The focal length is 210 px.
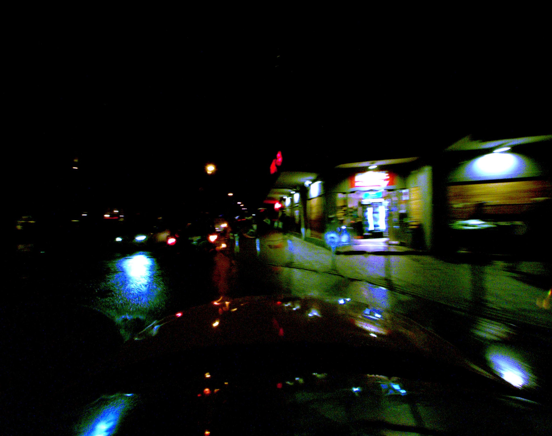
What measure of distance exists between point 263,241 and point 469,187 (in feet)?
33.6

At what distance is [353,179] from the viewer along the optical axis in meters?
8.86

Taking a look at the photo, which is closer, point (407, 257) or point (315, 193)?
point (407, 257)

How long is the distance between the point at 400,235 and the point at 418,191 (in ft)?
5.94

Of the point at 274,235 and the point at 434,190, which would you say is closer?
the point at 434,190

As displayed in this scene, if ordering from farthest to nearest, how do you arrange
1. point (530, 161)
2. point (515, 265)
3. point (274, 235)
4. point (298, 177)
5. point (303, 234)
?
point (274, 235) > point (303, 234) > point (298, 177) > point (530, 161) > point (515, 265)

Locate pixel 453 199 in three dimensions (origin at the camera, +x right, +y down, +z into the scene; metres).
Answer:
(5.86, -0.57, 6.95)

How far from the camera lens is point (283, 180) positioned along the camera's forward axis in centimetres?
1142

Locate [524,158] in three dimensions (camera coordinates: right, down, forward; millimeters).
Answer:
(7590, -1798, 6409)

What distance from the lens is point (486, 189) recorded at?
22.0ft

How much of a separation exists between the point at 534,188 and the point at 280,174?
8607 mm

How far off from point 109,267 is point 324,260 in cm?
745

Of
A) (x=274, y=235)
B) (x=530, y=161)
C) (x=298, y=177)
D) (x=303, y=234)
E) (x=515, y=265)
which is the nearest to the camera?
(x=515, y=265)

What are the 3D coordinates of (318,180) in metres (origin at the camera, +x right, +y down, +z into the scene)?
(1.88, -1.76, 10.09)

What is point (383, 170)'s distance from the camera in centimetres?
854

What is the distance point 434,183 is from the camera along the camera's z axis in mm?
7053

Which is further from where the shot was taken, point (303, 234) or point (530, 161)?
point (303, 234)

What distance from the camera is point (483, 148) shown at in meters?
6.67

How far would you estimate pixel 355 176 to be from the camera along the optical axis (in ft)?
29.0

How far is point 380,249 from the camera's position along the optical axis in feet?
25.4

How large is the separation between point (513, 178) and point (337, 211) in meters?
5.54

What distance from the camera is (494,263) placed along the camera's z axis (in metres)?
5.80

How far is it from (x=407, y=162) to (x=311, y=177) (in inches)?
160
